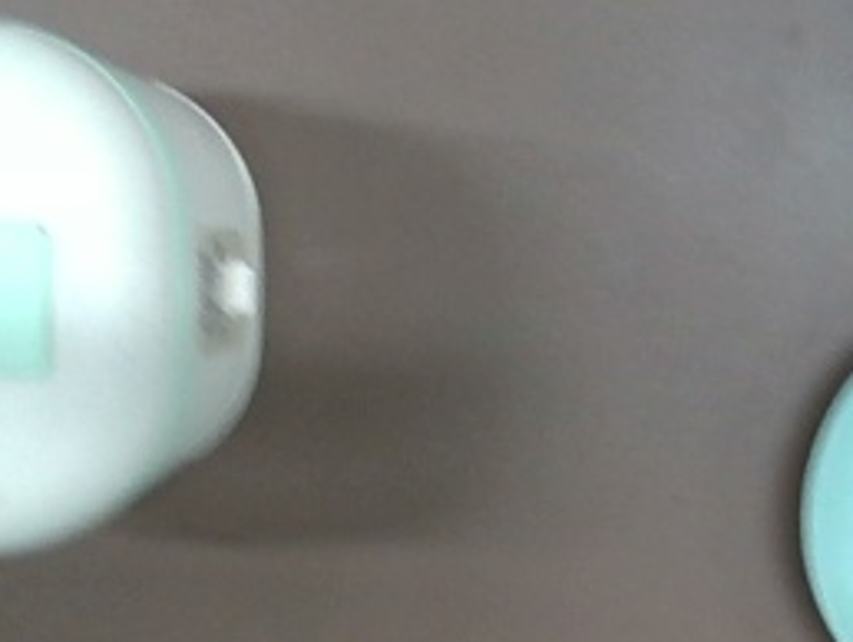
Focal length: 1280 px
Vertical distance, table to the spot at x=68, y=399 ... 17.5 cm
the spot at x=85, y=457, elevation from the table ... 17.0 cm
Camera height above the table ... 54.1 cm
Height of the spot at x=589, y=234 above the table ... 0.0 cm
